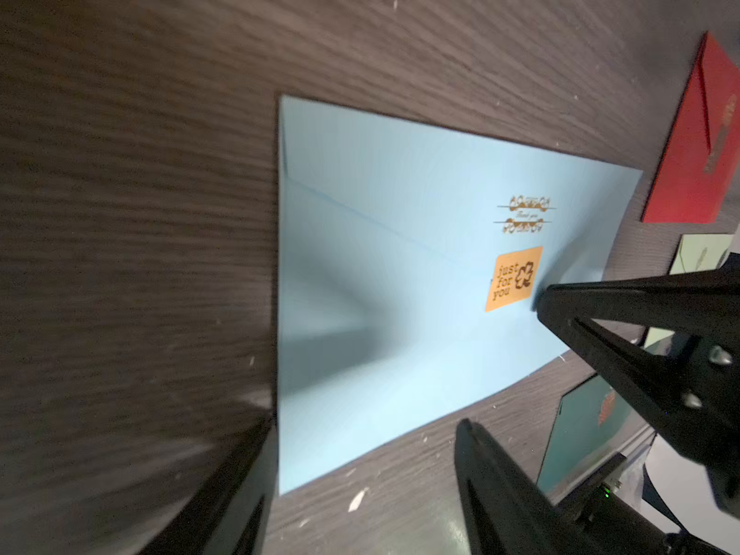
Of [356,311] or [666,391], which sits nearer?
[356,311]

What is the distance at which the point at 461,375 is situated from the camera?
0.485 feet

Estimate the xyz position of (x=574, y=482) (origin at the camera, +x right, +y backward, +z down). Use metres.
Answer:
(0.216, -0.343, 0.202)

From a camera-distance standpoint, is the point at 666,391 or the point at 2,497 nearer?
the point at 2,497

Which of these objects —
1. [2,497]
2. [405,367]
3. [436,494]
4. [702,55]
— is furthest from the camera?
[702,55]

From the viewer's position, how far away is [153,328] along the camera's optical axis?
0.224ft

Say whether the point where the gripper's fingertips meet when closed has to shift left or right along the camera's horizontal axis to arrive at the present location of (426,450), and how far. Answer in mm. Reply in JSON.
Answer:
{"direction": "right", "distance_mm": 30}

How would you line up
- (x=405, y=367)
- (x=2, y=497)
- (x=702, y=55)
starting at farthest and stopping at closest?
(x=702, y=55) > (x=405, y=367) > (x=2, y=497)

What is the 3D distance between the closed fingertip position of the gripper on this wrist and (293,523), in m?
0.047

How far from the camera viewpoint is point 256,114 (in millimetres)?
67

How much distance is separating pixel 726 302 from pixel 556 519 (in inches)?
4.43

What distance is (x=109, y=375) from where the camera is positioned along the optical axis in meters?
0.066

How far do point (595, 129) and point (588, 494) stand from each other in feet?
1.265

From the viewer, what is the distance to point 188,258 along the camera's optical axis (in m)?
0.068

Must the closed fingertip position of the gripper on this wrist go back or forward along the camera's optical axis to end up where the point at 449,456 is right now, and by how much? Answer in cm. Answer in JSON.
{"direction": "forward", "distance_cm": 7.0}

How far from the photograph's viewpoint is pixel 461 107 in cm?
9.8

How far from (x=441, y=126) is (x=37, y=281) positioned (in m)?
0.104

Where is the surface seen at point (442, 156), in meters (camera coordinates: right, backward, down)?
(0.023, -0.100, -0.037)

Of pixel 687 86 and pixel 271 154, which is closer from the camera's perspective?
pixel 271 154

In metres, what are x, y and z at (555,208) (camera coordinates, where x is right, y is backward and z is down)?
(0.087, -0.149, -0.031)

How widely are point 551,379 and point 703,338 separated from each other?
9.7 cm

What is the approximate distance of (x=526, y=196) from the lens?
133mm

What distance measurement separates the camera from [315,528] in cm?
12.2

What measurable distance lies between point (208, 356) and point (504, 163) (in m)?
0.116

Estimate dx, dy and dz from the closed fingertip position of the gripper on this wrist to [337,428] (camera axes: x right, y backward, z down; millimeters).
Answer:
(-8, -16, 3)

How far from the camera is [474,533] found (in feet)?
0.289

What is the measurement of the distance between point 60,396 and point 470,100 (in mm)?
128
